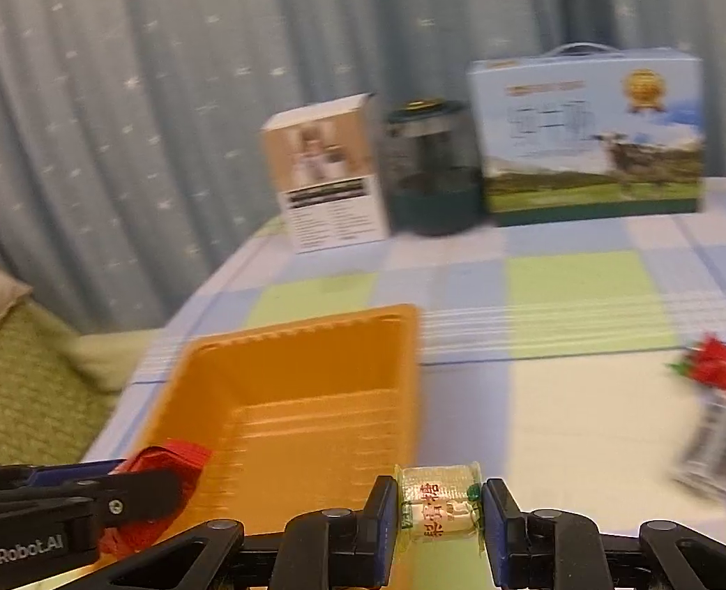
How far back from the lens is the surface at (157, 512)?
166mm
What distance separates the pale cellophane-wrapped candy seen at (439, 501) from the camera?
128mm
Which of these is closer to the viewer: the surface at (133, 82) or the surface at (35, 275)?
the surface at (133, 82)
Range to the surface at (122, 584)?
69mm
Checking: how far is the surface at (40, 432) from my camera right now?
962mm
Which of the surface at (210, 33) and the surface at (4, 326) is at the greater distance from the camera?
the surface at (4, 326)
